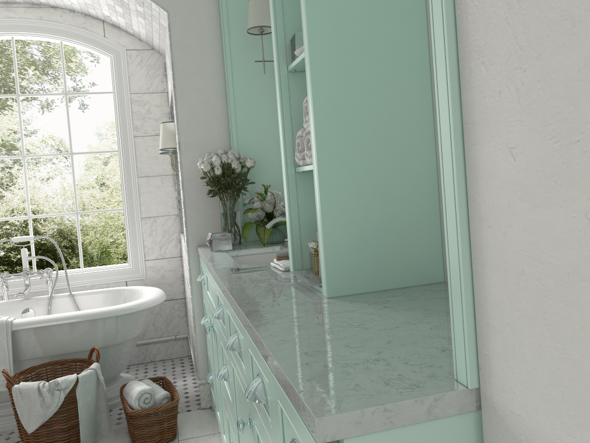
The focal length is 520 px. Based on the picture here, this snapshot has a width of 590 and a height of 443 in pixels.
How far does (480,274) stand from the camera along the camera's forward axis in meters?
0.91

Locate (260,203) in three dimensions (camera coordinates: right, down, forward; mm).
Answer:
(-227, -115, 3377)

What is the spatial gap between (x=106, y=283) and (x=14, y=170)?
221 inches

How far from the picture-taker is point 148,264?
4686 mm

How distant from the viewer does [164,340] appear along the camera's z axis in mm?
4747

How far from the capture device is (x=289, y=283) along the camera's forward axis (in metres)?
2.04

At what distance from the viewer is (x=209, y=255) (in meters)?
3.06

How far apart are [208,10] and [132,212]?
6.44 feet

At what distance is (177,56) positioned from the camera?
137 inches

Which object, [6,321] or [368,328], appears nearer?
[368,328]

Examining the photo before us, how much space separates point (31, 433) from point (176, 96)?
225 cm

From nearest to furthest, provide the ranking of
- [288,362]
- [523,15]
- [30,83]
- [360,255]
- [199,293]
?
[523,15] < [288,362] < [360,255] < [199,293] < [30,83]

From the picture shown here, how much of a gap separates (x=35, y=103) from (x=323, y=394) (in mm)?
9537

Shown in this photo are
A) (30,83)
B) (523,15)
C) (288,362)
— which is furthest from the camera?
(30,83)

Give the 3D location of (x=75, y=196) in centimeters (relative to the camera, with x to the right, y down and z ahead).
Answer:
(-192, -22, 452)

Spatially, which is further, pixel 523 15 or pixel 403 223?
pixel 403 223

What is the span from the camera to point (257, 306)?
1695 mm

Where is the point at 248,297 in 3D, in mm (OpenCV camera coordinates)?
(-166, 269, 1836)

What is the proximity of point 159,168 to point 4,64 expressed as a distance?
605cm

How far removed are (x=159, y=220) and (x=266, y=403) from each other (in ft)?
11.5

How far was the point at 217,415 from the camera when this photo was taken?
3160mm

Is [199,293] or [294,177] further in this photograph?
[199,293]

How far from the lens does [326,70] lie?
169cm
